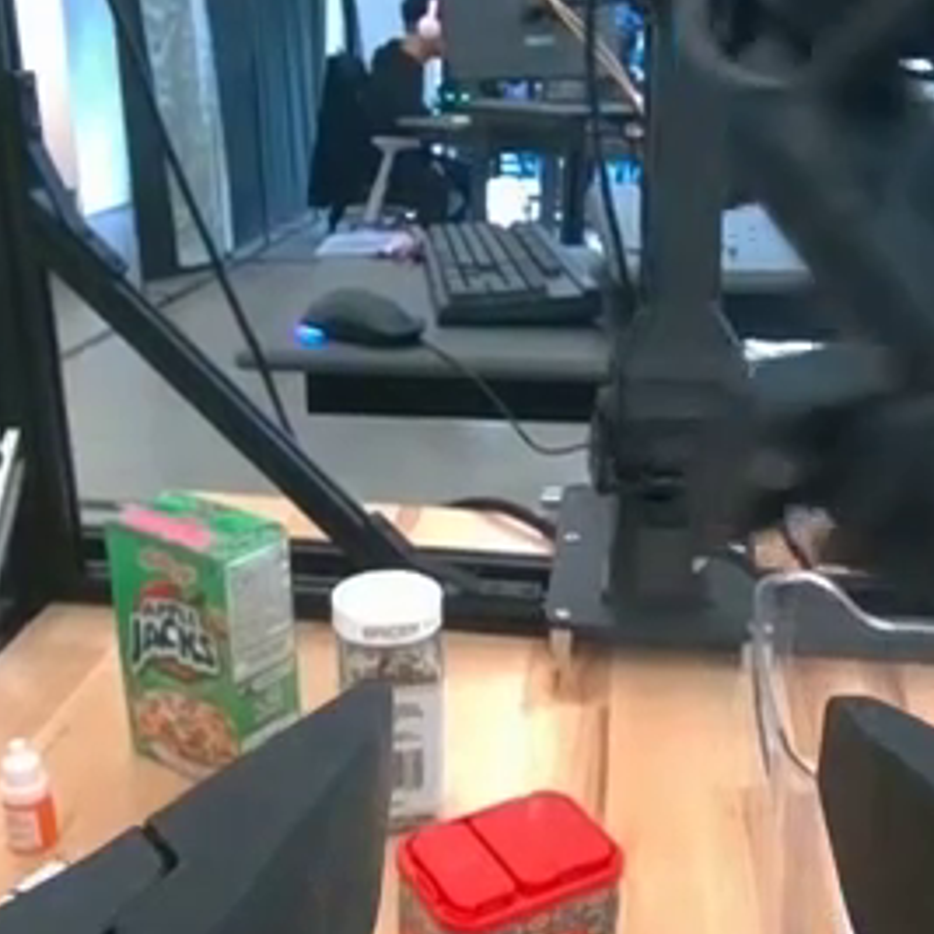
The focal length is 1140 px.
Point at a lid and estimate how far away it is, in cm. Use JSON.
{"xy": [519, 858], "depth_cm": 35.6}
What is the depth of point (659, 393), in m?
0.594
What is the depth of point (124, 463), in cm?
306.5
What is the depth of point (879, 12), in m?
0.274
